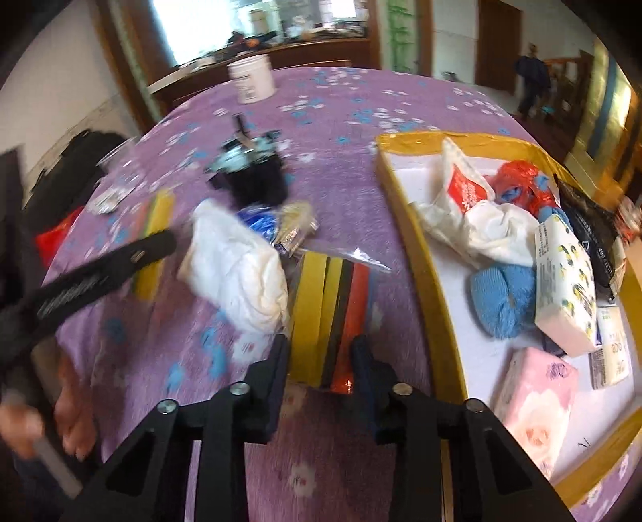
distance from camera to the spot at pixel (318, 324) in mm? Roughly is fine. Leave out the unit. 122
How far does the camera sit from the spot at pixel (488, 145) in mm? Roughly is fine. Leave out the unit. 195
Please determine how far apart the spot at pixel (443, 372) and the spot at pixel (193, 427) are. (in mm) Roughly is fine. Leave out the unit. 110
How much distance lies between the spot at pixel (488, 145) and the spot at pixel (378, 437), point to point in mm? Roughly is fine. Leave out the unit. 291
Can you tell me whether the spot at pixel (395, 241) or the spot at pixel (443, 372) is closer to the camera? spot at pixel (443, 372)
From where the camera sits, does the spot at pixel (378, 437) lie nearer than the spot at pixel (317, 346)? yes
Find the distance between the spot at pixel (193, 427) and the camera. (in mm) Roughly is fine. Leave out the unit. 62
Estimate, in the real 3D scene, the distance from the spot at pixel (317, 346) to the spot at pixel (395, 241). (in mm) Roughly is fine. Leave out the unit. 104
